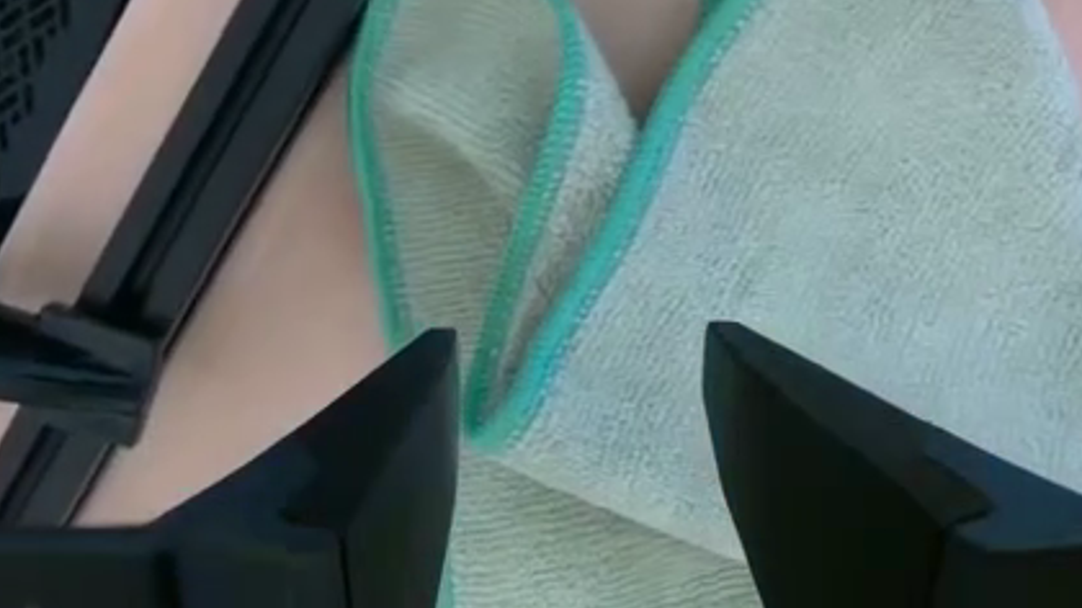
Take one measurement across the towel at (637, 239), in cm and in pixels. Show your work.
Actual size ~ 15.0 cm
Opposite edges: (384, 316), (1080, 106)
Apparent size = sqrt((1080 - 384)**2 + (316 - 106)**2) = 727 px
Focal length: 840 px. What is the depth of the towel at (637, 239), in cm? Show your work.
Distance = focal length * actual size / apparent size = 840 * 15.0 / 727 = 17.3 cm
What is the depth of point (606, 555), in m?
0.173
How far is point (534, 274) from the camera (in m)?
0.156
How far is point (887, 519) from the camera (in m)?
0.064
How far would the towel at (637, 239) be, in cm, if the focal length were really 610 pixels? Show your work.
Distance = focal length * actual size / apparent size = 610 * 15.0 / 727 = 12.6 cm
